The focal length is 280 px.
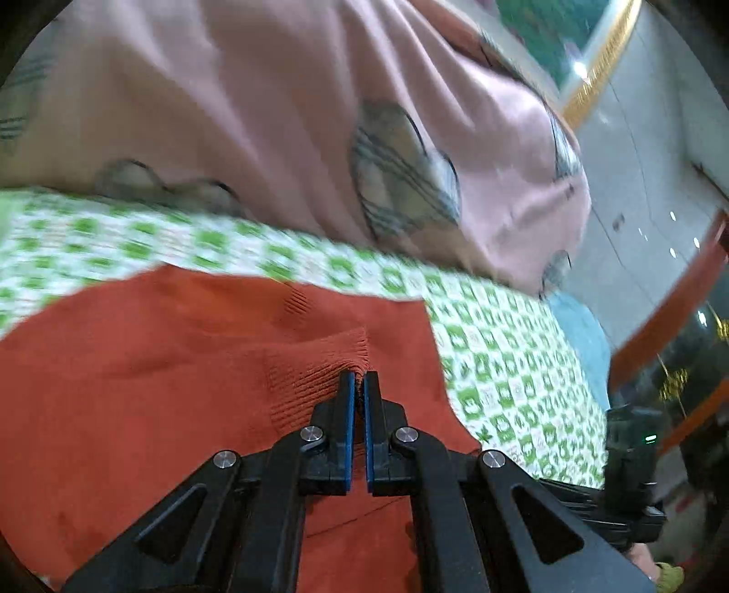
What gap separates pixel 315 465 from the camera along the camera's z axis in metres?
0.07

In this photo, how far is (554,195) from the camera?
51.1cm

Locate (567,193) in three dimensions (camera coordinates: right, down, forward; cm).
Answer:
(52.2, -28.4, 52.1)

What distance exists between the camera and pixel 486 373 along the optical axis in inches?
14.55

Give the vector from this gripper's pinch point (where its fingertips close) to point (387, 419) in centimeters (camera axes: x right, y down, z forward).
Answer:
(1.0, 0.3, -4.1)

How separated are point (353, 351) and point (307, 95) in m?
0.27

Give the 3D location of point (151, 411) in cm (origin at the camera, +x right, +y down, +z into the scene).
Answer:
(-15.6, 7.8, 16.0)

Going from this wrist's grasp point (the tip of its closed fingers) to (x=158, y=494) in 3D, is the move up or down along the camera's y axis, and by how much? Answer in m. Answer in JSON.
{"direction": "down", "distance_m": 0.097}

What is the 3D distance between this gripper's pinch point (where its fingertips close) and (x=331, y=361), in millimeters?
30

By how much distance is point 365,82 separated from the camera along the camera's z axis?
0.24m

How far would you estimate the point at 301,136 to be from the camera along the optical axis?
0.905 ft

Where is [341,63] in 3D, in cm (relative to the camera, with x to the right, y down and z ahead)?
(-1.9, -25.6, 21.5)

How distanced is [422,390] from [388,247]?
23.5cm

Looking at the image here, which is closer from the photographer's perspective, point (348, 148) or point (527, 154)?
point (348, 148)

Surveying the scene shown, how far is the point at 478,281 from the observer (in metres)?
0.53

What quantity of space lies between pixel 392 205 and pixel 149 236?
0.32 m

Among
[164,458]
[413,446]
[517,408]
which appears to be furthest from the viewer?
[517,408]

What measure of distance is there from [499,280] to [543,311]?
206 mm

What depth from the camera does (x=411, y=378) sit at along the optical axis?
0.29 metres

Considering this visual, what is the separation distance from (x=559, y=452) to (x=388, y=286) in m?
0.42

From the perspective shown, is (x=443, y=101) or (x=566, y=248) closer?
(x=443, y=101)

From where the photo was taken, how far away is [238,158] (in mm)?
264

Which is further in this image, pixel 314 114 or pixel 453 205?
pixel 453 205

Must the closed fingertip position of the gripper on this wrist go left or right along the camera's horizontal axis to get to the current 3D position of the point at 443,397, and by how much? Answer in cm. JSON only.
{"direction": "right", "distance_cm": 9.6}

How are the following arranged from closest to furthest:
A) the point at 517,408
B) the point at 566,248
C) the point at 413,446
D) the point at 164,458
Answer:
the point at 413,446 < the point at 164,458 < the point at 517,408 < the point at 566,248

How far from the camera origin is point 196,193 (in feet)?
0.89

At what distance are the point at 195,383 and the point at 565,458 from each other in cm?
56.3
